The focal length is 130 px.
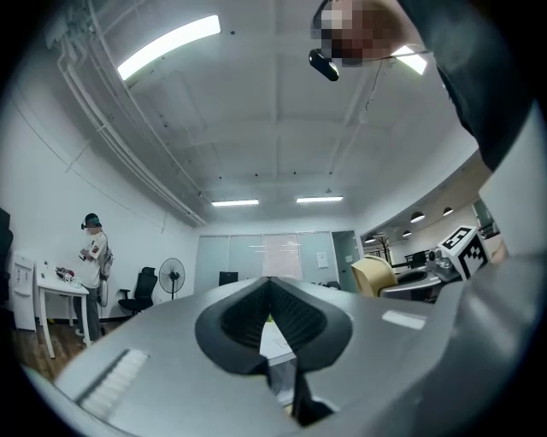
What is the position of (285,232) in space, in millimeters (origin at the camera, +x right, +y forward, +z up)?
(464, 4286, -532)

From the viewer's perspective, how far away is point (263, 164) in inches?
131.72

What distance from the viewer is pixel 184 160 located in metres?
2.971

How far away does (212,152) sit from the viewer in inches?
113.52

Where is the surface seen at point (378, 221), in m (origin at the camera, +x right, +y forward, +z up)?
(3.384, 3.431, -0.149)

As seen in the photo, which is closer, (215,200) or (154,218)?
(154,218)

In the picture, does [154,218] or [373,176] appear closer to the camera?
[154,218]

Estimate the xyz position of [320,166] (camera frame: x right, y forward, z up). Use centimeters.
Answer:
(138.6, 338.7, 144.8)

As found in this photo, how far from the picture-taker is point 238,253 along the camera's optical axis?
4.030m

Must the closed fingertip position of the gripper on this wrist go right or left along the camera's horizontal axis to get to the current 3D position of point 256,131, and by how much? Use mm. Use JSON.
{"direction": "left", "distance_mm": 339}

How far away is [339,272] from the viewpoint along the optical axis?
4510mm

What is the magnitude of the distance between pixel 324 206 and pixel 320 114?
3.215 m

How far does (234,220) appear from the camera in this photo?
14.831 ft

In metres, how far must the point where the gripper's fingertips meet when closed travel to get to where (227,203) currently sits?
3.358

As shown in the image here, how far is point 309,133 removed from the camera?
2.531 metres

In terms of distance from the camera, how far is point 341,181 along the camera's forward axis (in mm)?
3924

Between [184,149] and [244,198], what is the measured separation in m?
2.508

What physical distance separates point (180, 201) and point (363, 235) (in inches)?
228.77

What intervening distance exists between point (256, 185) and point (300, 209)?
181.8cm

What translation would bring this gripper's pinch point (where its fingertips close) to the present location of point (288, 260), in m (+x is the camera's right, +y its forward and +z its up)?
(0.507, 3.799, -1.333)

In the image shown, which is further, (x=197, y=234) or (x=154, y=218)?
(x=197, y=234)

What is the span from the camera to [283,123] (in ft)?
7.657

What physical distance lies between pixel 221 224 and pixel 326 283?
404.7 cm

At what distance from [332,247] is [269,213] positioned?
8.054 feet

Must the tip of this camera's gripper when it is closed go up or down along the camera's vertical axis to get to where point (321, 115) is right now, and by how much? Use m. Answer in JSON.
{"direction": "up", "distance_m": 2.121}
